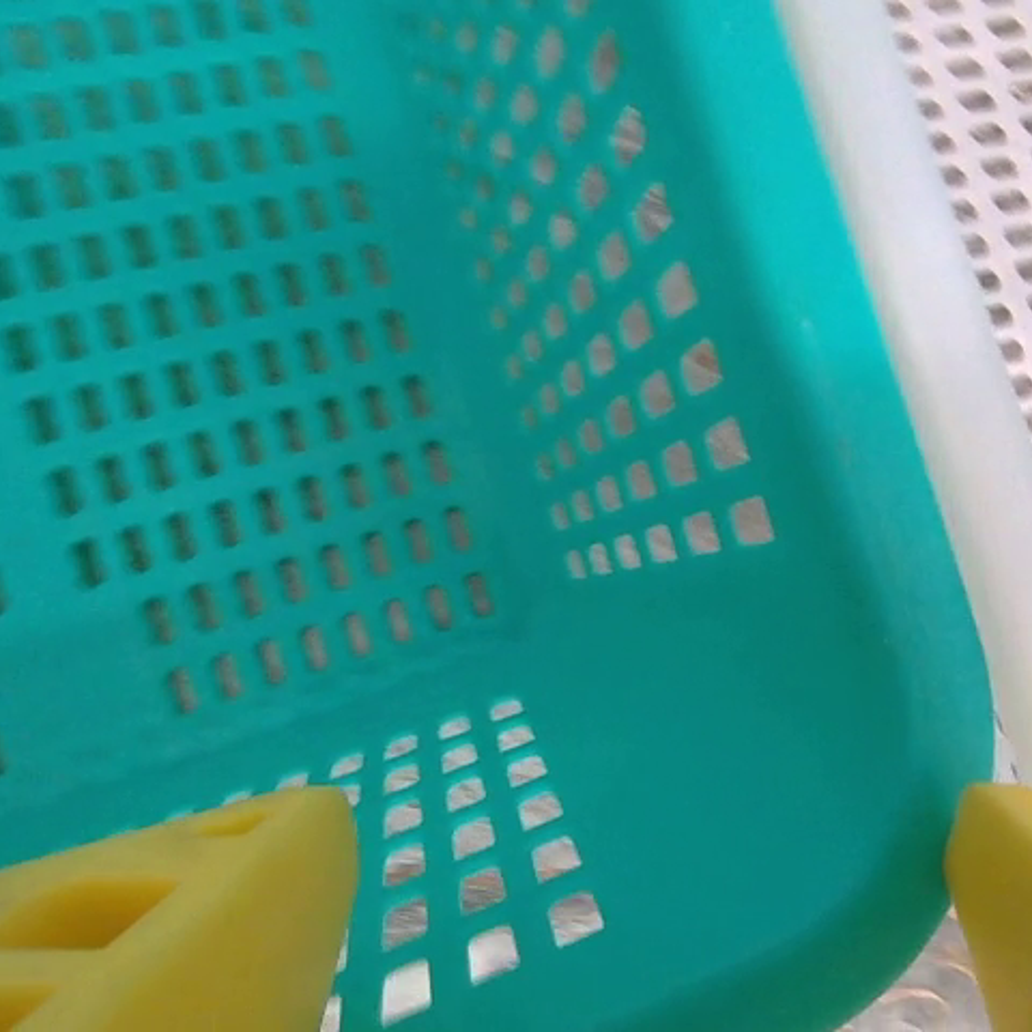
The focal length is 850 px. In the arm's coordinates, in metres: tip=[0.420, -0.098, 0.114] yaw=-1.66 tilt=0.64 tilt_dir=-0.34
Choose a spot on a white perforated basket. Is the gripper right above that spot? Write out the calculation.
White perforated basket: at (955, 431)
Where the gripper would land: (604, 778)
Offset right in the image ≈ 0.091 m
Offset up in the image ≈ 0.073 m
Image right, in the arm's axes = (cos(yaw), sin(yaw)) = (cos(-1.66), sin(-1.66)) = (-0.089, -0.996)
Image up, in the arm's axes = (-sin(yaw), cos(yaw)) = (0.996, -0.089)
Move = offset right × image right + offset up × image up = 0.091 × (-0.089, -0.996) + 0.073 × (0.996, -0.089) = (0.065, -0.097) m
New position = tip + move = (0.420, -0.098) + (0.065, -0.097) = (0.485, -0.195) m
Length of the move = √(0.065² + (-0.097)²) = 0.117 m
Lined up (within 0.02 m)? 0.117 ≥ 0.02, so no
